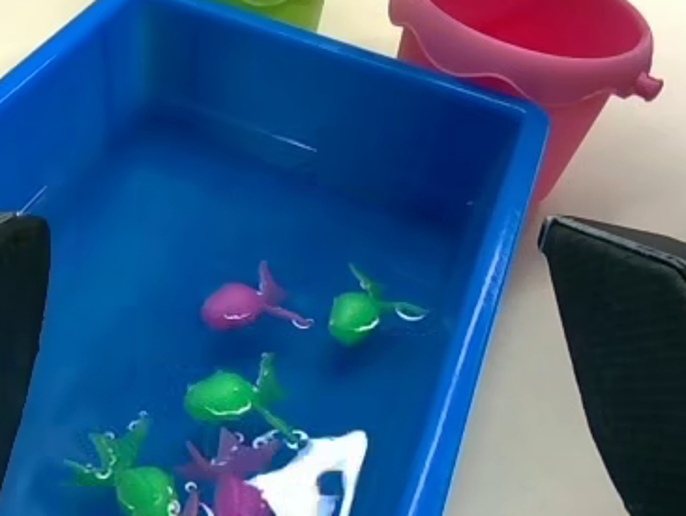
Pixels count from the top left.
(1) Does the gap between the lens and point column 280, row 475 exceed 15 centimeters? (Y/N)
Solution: Y
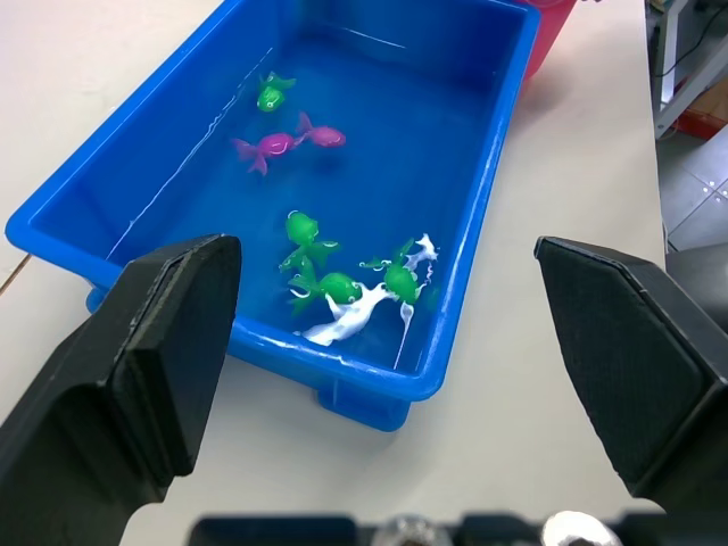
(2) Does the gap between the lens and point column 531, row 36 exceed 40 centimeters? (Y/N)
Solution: N
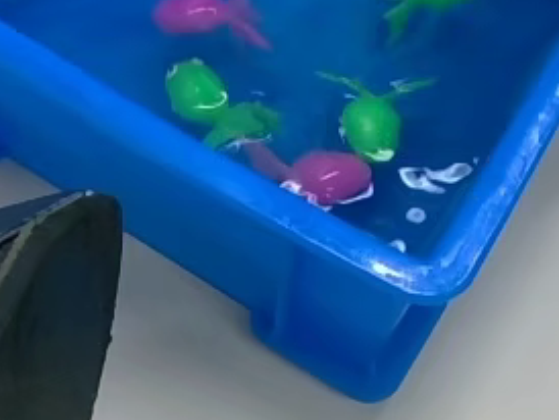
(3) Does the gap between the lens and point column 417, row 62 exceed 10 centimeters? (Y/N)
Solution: Y
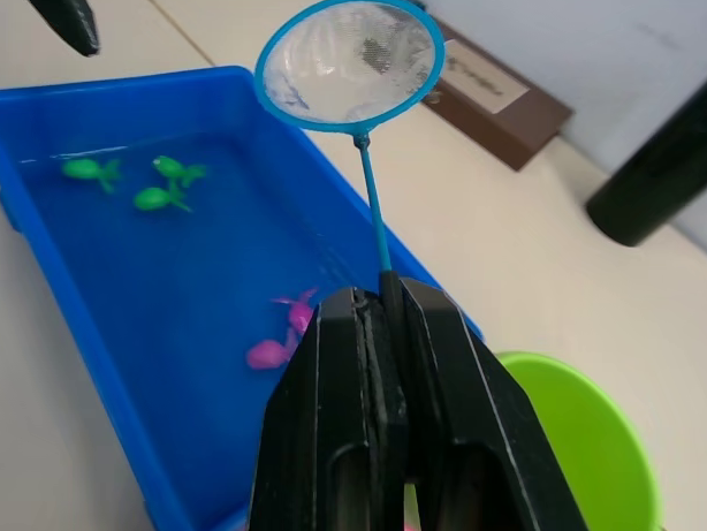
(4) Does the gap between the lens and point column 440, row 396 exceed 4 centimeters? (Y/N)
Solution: Y
